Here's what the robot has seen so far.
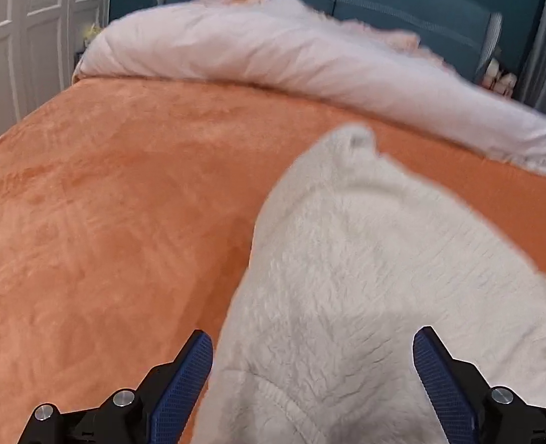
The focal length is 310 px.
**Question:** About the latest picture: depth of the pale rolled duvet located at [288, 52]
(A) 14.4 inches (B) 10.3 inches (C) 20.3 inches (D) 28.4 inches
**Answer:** D

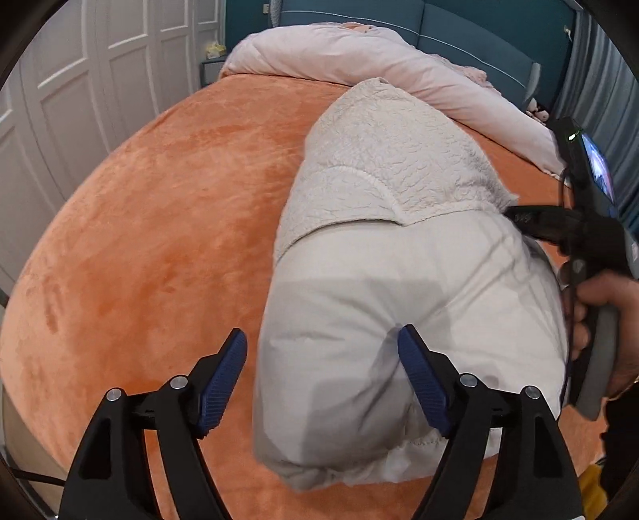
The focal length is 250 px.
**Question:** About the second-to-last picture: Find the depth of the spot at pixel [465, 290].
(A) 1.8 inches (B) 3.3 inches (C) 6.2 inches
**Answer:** C

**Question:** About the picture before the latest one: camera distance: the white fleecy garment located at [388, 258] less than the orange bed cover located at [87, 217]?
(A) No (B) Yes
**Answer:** B

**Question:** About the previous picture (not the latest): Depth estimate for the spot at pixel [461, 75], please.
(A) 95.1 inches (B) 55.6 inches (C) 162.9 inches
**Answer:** B

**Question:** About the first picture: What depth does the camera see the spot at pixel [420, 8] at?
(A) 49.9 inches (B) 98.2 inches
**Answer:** A

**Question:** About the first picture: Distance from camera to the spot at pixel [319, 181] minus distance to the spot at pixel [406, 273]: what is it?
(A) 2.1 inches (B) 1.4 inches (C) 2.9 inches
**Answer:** A

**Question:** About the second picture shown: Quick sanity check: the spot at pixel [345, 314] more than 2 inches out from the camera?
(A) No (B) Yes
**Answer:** B

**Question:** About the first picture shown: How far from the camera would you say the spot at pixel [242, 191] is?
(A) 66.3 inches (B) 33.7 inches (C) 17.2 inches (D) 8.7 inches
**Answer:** C

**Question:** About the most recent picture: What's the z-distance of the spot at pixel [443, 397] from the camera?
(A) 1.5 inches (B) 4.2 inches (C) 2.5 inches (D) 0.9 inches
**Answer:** C

